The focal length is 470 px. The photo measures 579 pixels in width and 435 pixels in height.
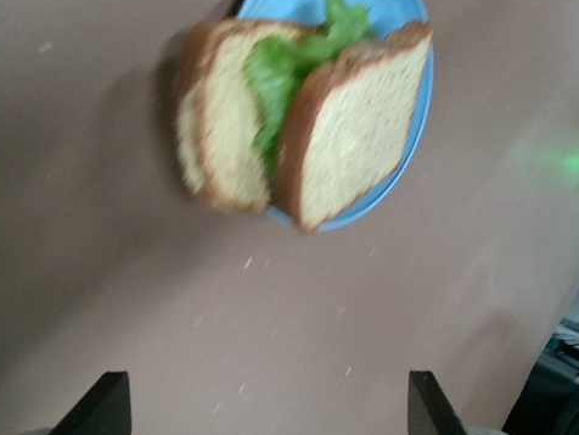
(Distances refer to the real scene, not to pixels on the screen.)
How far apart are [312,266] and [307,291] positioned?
0.91 inches

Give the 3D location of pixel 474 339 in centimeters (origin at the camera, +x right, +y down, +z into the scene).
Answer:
(25.4, 16.6, 64.2)

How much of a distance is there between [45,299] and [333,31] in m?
0.224

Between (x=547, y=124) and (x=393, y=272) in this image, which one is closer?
(x=393, y=272)

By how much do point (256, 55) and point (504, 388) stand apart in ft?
2.433

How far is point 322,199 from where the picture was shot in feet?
0.957

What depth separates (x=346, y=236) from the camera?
0.415 metres

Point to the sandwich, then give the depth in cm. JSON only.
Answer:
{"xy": [297, 130], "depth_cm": 24.9}

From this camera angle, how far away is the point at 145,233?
29.2 centimetres

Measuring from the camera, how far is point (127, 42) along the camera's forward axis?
253 millimetres

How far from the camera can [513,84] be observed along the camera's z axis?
1.729 feet

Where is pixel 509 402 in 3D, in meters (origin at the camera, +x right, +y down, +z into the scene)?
(0.379, 0.319, 0.808)

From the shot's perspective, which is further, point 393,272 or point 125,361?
point 393,272

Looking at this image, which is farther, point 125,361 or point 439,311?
point 439,311

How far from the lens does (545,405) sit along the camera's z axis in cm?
85.8

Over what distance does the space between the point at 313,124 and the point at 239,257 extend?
13.4 centimetres

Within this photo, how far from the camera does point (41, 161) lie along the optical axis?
244mm

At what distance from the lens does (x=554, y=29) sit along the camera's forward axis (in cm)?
55.3
